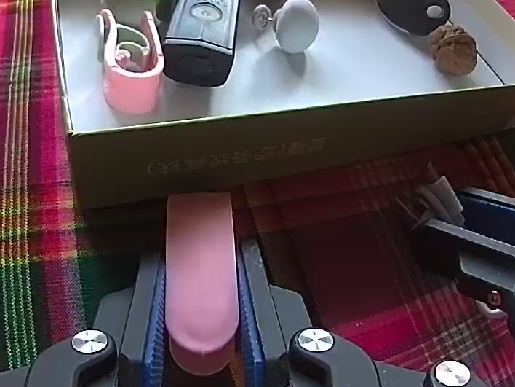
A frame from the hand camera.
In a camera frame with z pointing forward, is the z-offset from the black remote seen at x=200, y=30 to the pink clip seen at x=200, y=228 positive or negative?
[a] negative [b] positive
[a] negative
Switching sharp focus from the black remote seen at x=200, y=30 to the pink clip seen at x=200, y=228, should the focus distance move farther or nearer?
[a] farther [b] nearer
[b] nearer
